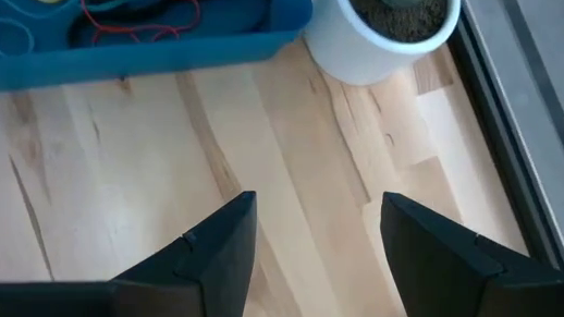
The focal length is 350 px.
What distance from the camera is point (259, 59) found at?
0.908ft

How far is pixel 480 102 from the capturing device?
1.020 ft

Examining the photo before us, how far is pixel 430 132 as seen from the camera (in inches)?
12.13

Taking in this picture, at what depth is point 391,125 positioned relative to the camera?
301 mm

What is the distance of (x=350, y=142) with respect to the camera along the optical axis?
29.1 cm

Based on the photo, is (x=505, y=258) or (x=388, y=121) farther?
(x=388, y=121)

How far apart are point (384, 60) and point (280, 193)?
0.405 ft

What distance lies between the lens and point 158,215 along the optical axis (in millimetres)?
255

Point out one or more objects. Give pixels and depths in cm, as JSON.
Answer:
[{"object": "bin", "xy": [164, 47], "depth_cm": 21.1}]

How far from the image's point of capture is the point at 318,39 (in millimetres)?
269

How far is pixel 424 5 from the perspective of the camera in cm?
23.8

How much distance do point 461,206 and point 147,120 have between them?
26.9cm

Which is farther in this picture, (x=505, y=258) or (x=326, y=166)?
(x=326, y=166)

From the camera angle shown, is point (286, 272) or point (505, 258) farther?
point (286, 272)

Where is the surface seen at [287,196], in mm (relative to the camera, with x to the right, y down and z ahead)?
(5, 29, 276)

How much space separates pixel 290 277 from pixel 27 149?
0.204 meters

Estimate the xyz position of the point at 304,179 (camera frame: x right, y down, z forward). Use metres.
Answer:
(0.018, 0.016, 0.280)

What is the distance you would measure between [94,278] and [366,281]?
0.652 ft
